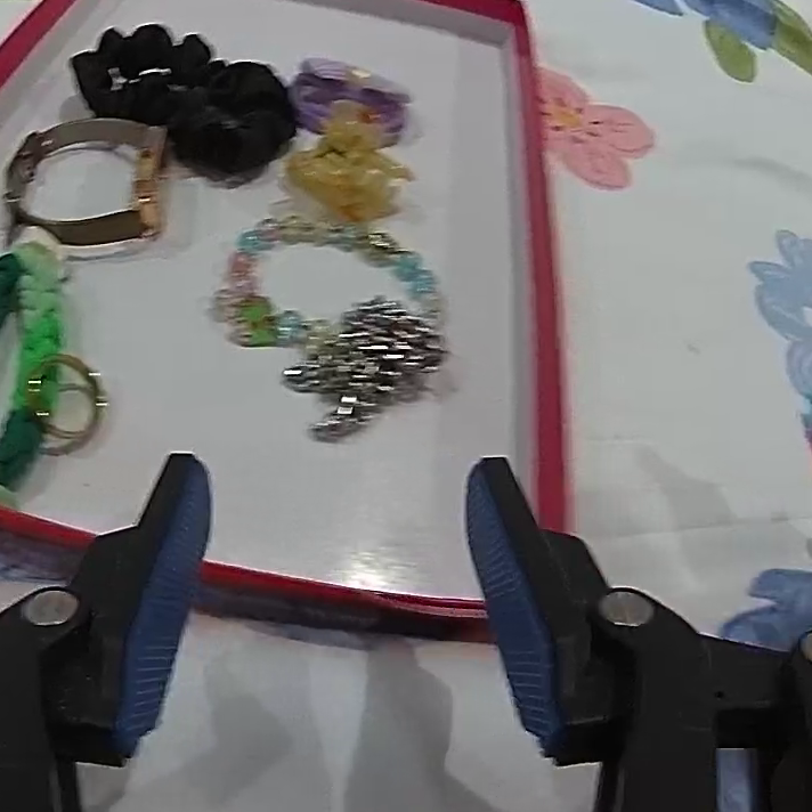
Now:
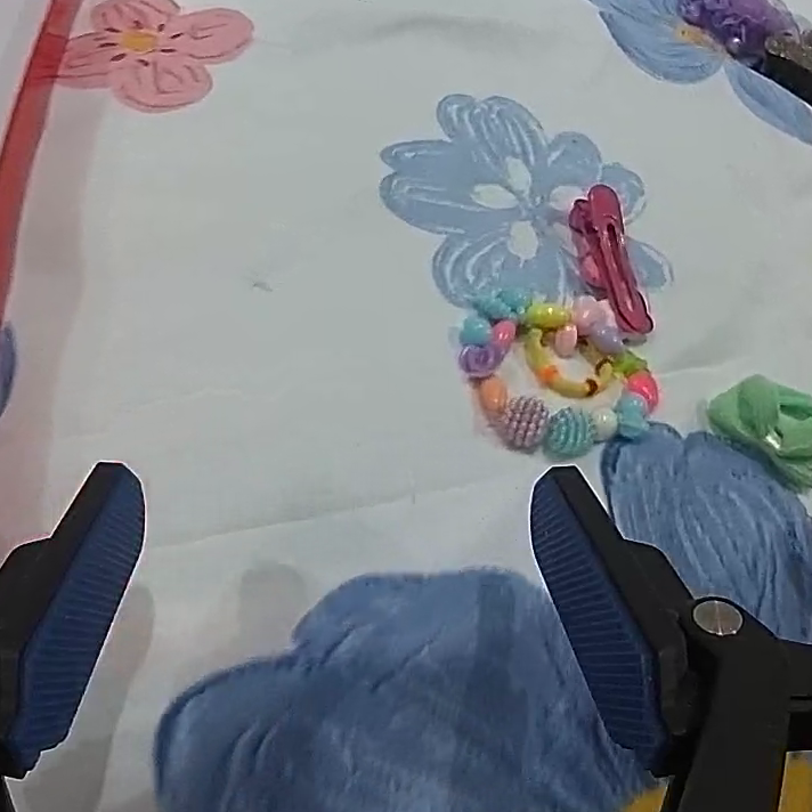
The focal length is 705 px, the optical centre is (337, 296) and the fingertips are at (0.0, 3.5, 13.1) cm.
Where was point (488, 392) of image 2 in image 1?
out of view
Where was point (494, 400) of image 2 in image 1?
out of view
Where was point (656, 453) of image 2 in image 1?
out of view
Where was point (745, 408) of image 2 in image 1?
out of view
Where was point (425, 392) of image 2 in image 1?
[791, 452]
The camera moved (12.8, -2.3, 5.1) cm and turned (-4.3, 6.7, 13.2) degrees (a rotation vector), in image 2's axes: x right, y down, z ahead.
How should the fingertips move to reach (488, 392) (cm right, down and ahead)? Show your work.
Match in image 1: out of view, so can't triangulate
Depth: about 19.3 cm
Right of the camera = (x - centre x) * depth / focal length = (488 - 337) * 19.3 / 705 = 4.1 cm
Down from the camera = (y - centre y) * depth / focal length = (392 - 296) * 19.3 / 705 = 2.6 cm
From the fingertips = (right, down, depth) - fingertips = (4.1, 2.6, 19.3) - (0.0, 3.5, 13.1) = (4.1, -0.9, 6.2) cm
If I closed now, would that point be between the fingertips? no
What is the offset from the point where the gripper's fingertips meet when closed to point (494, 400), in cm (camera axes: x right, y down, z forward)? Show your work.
Match in image 1: out of view, so can't triangulate
Depth: about 19.1 cm
Right of the camera: about 4.4 cm
Down from the camera: about 2.9 cm
From the fingertips = (right, down, depth) - fingertips = (4.4, 2.9, 19.1) - (0.0, 3.5, 13.1) = (4.4, -0.6, 6.0) cm
If I closed now, would that point be between the fingertips? no
